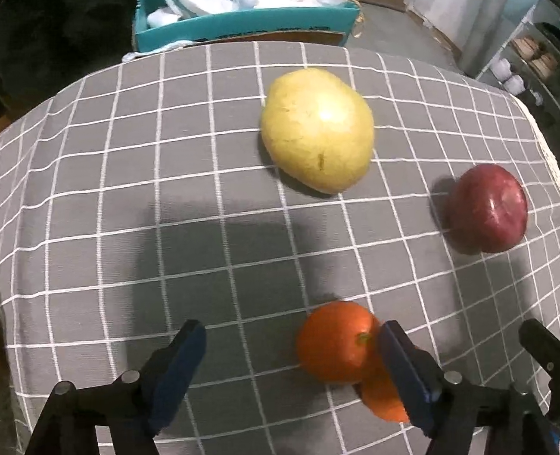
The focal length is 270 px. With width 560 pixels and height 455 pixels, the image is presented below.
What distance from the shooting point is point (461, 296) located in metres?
0.163

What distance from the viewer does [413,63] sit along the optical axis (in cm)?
21.8

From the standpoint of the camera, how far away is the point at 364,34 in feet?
2.998

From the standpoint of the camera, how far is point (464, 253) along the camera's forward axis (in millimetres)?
177

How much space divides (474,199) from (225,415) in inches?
8.10

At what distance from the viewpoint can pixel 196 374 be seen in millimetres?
126

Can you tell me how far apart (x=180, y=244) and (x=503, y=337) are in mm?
262

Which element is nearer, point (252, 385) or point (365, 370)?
point (365, 370)

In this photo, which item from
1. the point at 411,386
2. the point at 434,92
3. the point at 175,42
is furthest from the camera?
the point at 175,42

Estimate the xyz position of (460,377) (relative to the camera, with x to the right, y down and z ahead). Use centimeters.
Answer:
(6.0, 4.8, 6.1)

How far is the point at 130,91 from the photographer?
0.175m

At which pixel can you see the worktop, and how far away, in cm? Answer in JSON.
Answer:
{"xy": [120, 220], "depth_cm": 14.6}

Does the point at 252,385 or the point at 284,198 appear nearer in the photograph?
the point at 252,385

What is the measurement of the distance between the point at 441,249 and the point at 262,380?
0.160m

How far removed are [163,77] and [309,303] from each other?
0.210 meters

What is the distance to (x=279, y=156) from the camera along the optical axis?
0.470 ft

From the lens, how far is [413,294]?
0.161 meters

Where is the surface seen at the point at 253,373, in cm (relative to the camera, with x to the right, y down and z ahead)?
(-1.5, 8.1, 13.1)
